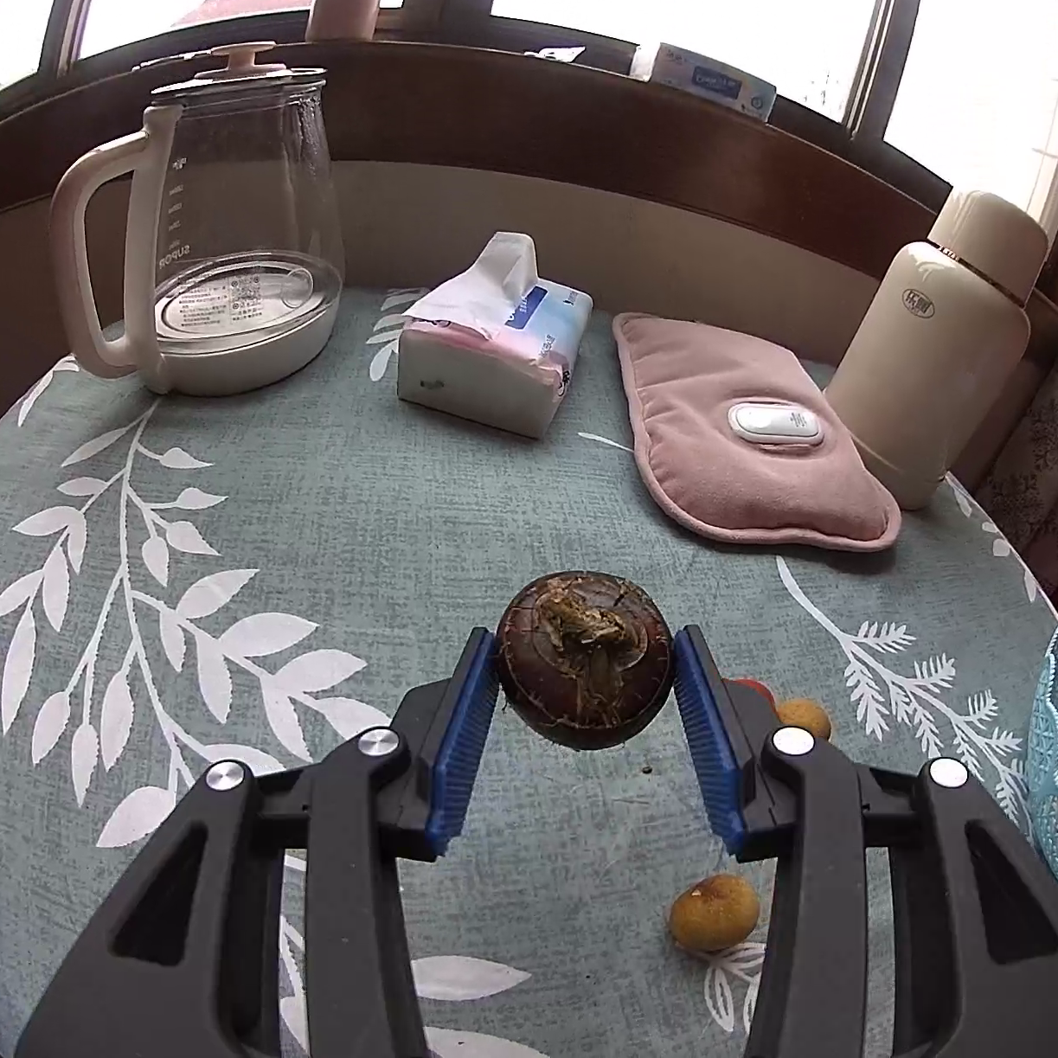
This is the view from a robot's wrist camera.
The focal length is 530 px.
### If a line-scan sensor read this frame column by column starting from the right edge, which would it capture first, the tissue pack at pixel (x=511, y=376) or the small yellow-brown fruit at pixel (x=713, y=915)?
The small yellow-brown fruit.

### To get the small yellow-brown fruit at pixel (x=713, y=915) sharp after focusing on the tissue pack, would the focus have to move farther out?
No.

### To guard the small yellow-brown fruit at pixel (x=713, y=915) against a sideways collision with the tissue pack, on which side of the small yellow-brown fruit at pixel (x=713, y=915) should a bumper go, left or right?
Left.

### If a depth image from this camera shows near things brighter, would the tissue pack appear darker than the dark brown fruit at pixel (x=583, y=642)?
Yes.

### If the photo were flipped upside down, which of the tissue pack or the dark brown fruit at pixel (x=583, y=642) would end up nearer the top edge?
The dark brown fruit.

